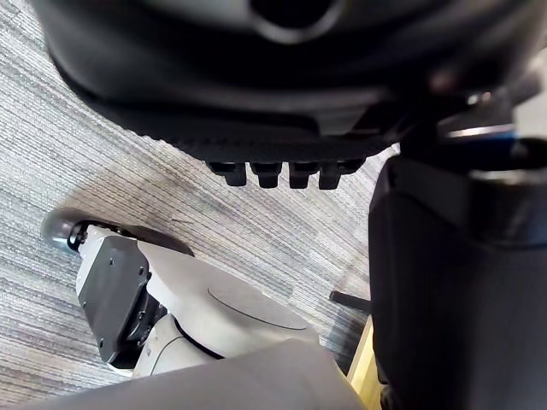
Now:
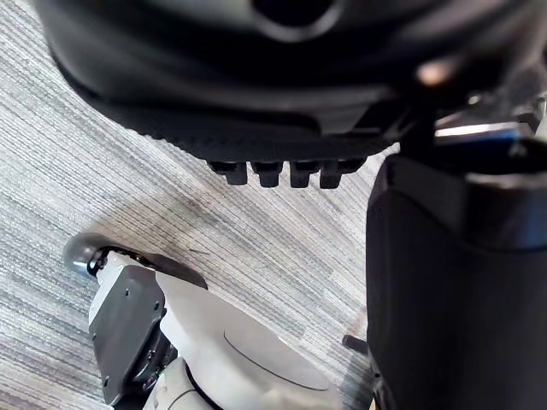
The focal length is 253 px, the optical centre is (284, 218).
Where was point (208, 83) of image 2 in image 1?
on the gripper
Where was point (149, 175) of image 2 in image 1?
[119, 144]
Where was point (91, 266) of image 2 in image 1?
[72, 242]
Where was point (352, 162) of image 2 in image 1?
on the gripper
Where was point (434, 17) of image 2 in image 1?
on the gripper
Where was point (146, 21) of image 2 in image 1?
on the gripper
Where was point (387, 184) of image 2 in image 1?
on the gripper
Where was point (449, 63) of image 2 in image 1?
on the gripper
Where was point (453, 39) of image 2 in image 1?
on the gripper
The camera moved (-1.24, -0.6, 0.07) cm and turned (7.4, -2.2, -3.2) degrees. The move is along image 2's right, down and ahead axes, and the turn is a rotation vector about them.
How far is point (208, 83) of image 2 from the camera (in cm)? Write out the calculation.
Same point in image 1: it moves with the camera, so can't triangulate
Depth by eye ≈ 4.4 cm
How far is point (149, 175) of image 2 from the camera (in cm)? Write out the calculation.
Same point in image 1: (119, 144)
Lens distortion: small
Without the rotation = (119, 144) rotated by (-7.4, 2.2, 3.2) degrees = (140, 171)
Parallax in x = 140 − 149 = -9 px, too small to triangulate
Depth by eye ≈ 39.7 cm
